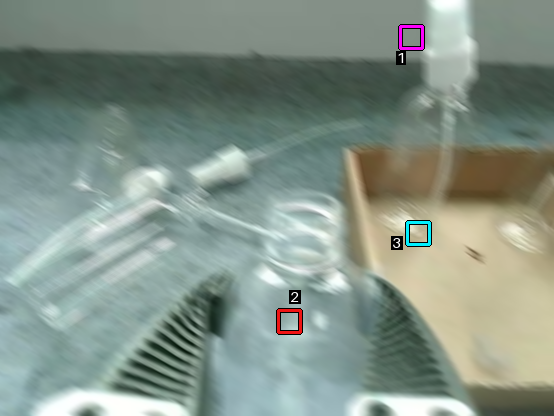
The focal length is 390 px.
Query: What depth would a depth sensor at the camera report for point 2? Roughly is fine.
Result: 4 inches
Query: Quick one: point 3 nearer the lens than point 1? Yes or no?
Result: yes
